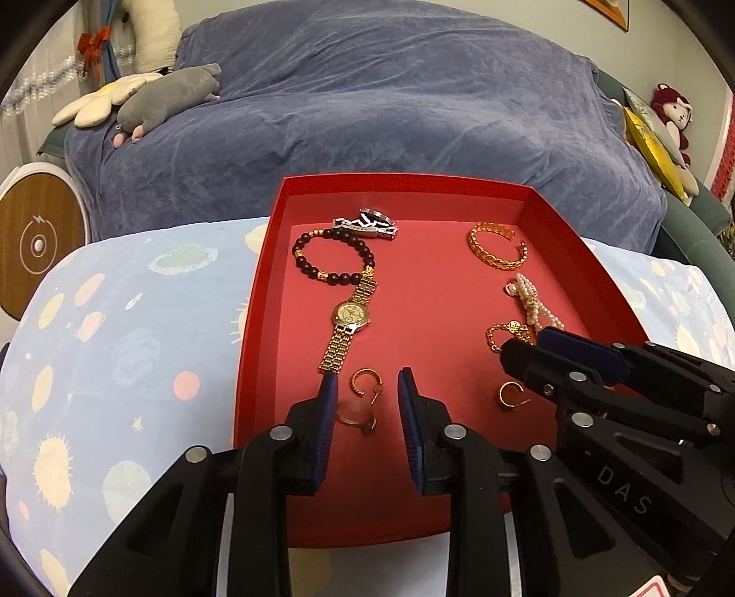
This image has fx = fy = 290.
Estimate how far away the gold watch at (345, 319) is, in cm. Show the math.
Real size ≈ 2.0 cm
Endpoints: (333, 312), (360, 329)
Apparent size = √((360 − 333)² + (329 − 312)²) = 32 px
Depth = focal length × real size / apparent size = 290 × 2.0 / 32 = 18.1 cm
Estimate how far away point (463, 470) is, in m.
0.060
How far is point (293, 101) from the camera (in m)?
0.643
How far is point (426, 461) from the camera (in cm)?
6.8
